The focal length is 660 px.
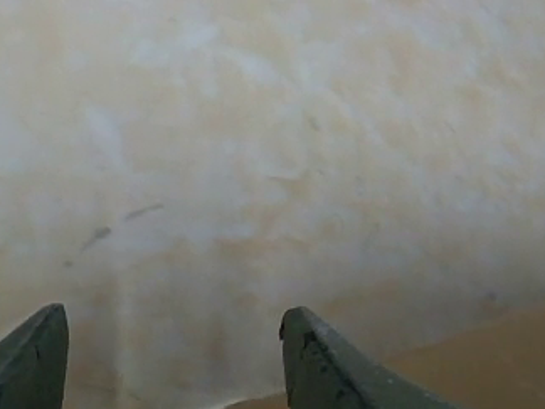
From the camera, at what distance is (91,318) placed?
0.22 metres

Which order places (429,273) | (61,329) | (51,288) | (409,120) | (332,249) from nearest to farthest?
(61,329) < (51,288) < (332,249) < (429,273) < (409,120)

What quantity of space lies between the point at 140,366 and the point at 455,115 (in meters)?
0.25

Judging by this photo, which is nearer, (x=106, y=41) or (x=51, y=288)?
(x=51, y=288)

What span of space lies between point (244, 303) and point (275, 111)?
0.304 feet

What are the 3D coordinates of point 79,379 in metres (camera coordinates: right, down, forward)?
(-0.065, 0.059, 0.212)

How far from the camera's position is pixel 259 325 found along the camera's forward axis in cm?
26.6

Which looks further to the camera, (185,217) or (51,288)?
(185,217)

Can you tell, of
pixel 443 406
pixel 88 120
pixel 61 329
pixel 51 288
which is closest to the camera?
pixel 443 406

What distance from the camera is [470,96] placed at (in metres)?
0.41

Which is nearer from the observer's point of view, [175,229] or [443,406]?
[443,406]

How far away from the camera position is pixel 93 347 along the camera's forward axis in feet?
0.72

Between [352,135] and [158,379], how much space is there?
0.16m

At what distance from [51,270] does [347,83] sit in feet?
0.62

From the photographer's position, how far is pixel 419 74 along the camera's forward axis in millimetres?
386

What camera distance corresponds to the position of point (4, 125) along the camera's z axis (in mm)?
221

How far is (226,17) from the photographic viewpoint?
30.5 cm

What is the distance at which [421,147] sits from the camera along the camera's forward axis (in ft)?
1.21

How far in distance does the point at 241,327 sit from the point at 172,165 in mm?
70

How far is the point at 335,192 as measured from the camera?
31.5 cm

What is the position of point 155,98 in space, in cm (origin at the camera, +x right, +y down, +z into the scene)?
(-4.8, -4.3, 26.6)

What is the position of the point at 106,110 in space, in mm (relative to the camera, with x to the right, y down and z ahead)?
(-64, -36, 250)

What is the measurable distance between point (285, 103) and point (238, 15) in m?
0.05
